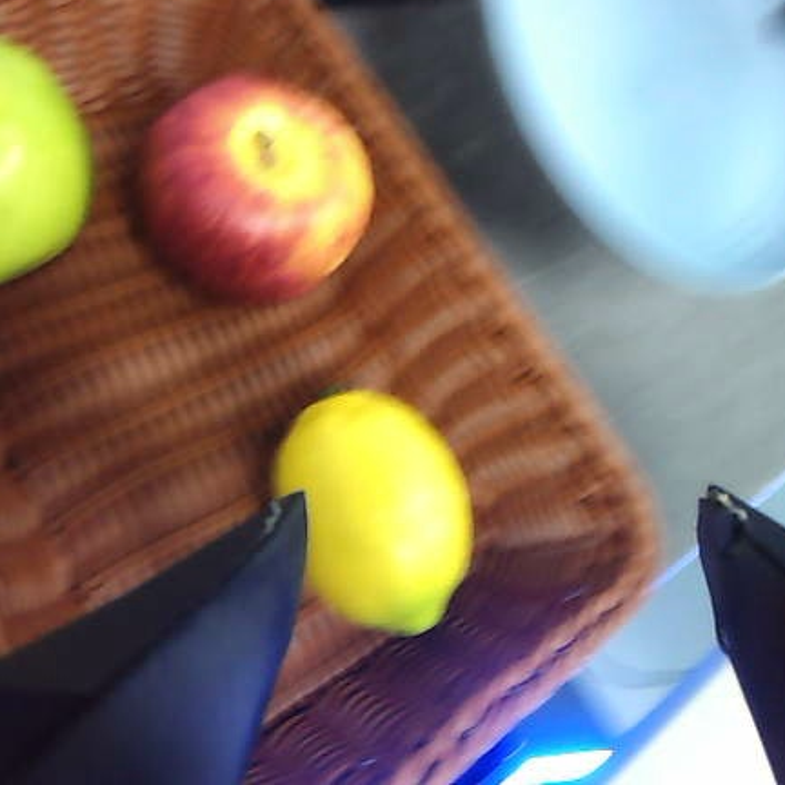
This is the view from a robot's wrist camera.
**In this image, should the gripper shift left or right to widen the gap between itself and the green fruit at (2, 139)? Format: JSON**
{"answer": "right"}

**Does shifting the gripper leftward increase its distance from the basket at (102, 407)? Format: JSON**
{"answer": false}

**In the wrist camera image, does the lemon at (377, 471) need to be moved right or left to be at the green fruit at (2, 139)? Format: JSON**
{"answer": "left"}

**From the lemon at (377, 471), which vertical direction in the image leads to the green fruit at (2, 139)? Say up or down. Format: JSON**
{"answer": "up"}

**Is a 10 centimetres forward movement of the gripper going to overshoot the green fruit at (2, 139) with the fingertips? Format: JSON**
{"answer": false}

